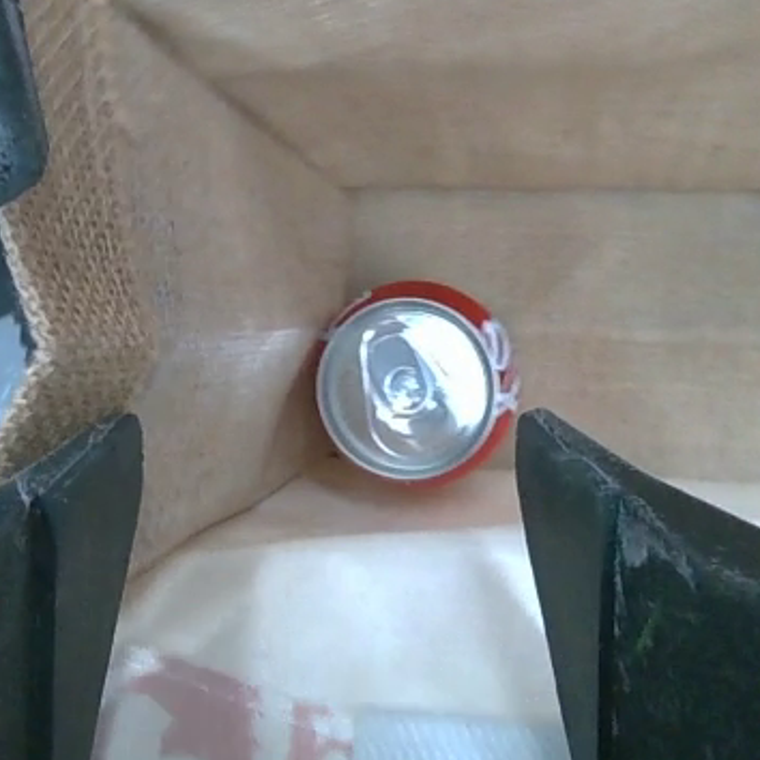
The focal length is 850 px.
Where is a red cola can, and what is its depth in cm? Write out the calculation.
Location: (417, 383)
Edges: (417, 282), (417, 481)
Apparent span = 481 − 282 = 199 px
Real span ≈ 6.0 cm
Depth = focal length × real span ÷ apparent span = 850 × 6.0 ÷ 199 = 25.6 cm
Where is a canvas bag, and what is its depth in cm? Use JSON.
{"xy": [642, 78], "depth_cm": 24.5}
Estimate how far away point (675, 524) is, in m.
0.091
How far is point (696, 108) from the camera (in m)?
0.264
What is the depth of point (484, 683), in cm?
15.0
